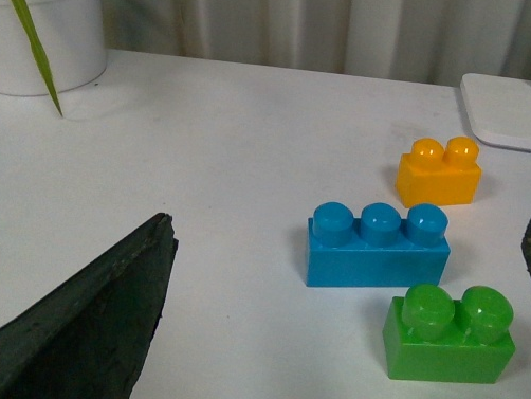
Relative to the gripper, where exactly is the blue brick @ (379, 245): left/right, above/below, ahead/behind? Give it in mm. Roughly is fine. Write numbers in words.
Right thirty-nine millimetres, down one hundred twenty-seven millimetres and forward one hundred thirty-two millimetres
